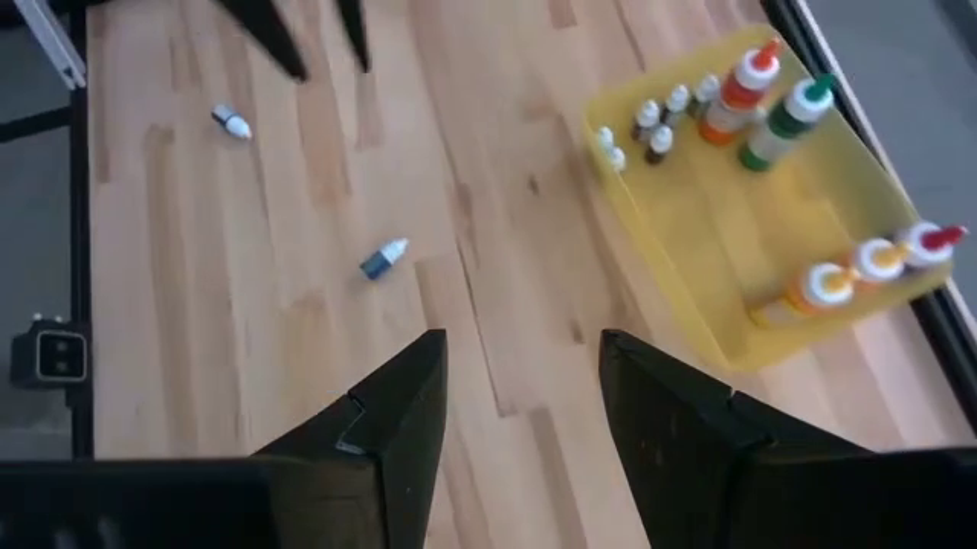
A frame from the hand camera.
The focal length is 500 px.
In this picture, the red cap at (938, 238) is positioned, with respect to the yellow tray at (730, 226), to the right.
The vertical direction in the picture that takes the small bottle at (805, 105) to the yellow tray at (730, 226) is down.
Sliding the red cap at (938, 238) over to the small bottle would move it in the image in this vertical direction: up.
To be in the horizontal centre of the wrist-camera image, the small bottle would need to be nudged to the left.
